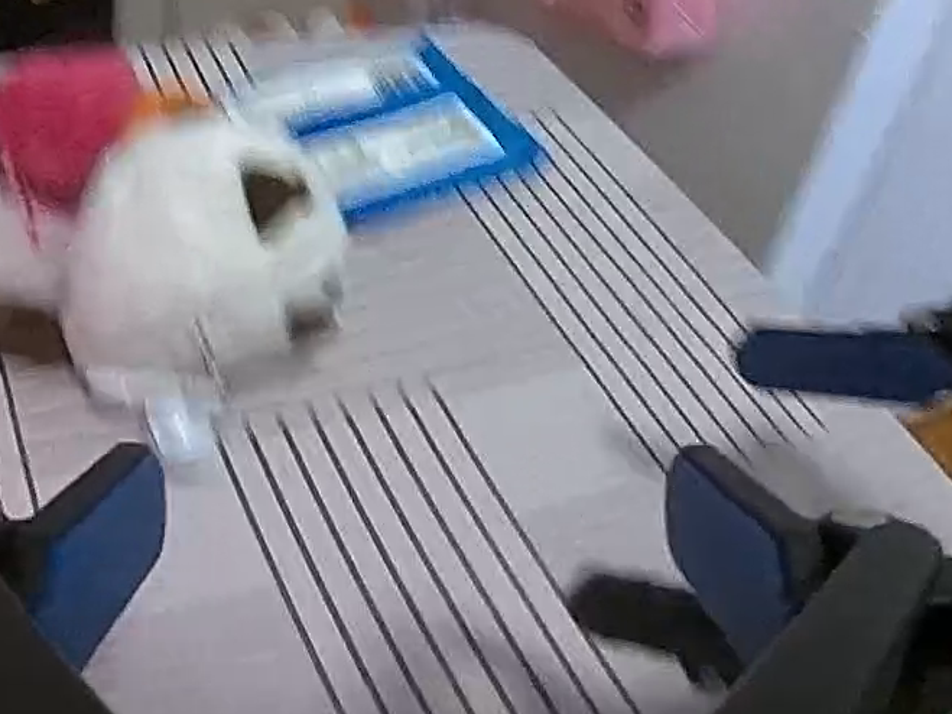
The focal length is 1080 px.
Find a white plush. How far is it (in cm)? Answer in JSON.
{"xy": [175, 282], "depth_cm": 28.0}
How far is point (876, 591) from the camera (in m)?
0.082
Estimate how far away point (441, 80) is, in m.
0.454
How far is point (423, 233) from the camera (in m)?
0.399
